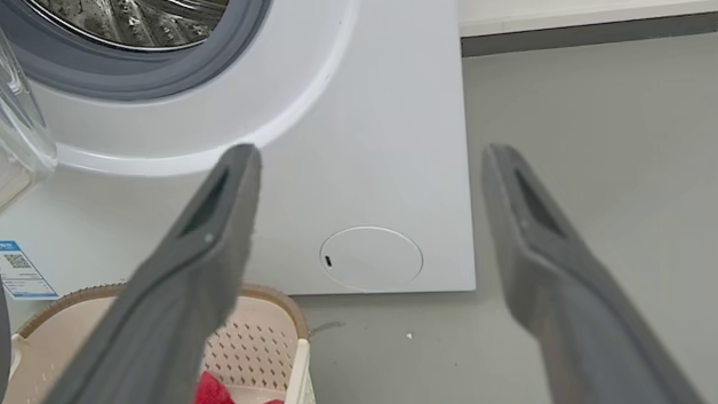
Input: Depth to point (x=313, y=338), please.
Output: 70cm
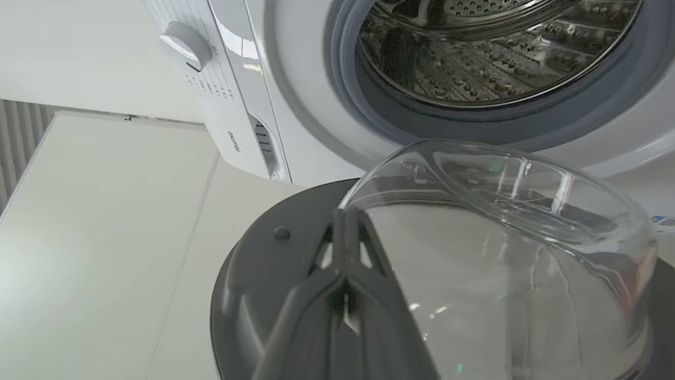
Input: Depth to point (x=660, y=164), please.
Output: 46cm
